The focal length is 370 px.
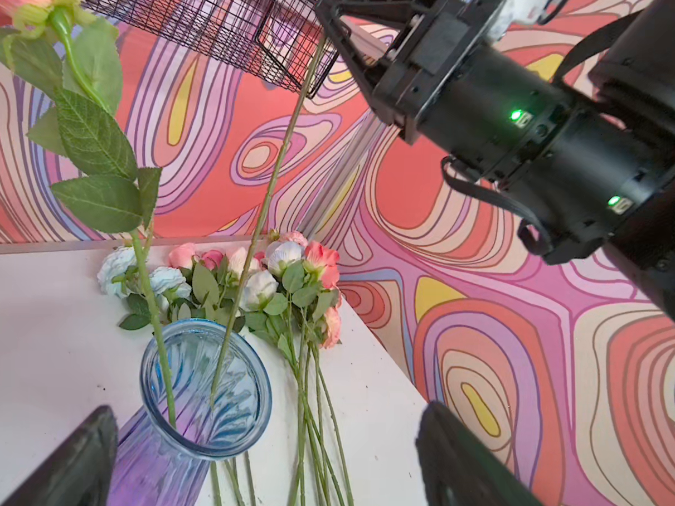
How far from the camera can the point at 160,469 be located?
272 mm

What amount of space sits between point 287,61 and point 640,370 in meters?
0.703

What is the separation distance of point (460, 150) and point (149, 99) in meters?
0.467

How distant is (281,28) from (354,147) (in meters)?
0.369

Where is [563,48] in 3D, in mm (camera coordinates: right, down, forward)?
(368, -324, 683)

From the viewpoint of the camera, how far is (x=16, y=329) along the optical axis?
39.8 cm

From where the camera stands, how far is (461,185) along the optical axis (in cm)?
25.4

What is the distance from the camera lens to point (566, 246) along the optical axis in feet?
0.781

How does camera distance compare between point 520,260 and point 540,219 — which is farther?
point 520,260

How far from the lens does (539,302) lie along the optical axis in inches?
28.95

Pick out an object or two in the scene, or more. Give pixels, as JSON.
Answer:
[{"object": "ribbed glass vase", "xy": [206, 390]}]

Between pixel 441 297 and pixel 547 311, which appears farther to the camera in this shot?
pixel 441 297

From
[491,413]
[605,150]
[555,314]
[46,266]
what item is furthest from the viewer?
[491,413]

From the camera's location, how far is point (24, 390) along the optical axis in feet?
1.204

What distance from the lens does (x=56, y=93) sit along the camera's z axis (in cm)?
16.7

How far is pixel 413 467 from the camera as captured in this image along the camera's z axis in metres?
0.655

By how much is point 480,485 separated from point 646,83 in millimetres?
196

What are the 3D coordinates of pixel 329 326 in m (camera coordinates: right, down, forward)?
(-0.022, 0.119, 0.687)
